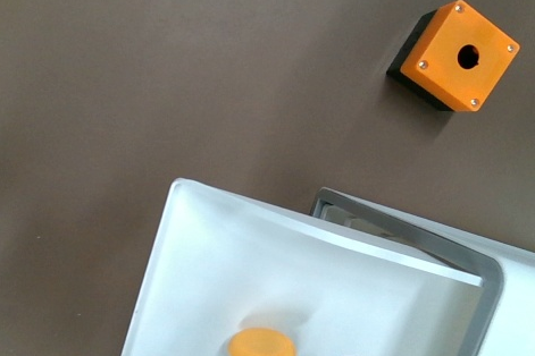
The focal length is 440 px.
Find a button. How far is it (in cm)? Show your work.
Pixel: (261, 349)
Edge pixels: (227, 350), (295, 350)
Size in pixels = 295 − 227 = 68 px
Physical size ≈ 3.9 cm
Depth = focal length × physical size ÷ size in pixels = 440 × 3.9 ÷ 68 = 25.2 cm
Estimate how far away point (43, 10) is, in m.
0.416
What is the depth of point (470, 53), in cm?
41.2
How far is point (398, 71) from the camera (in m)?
0.445
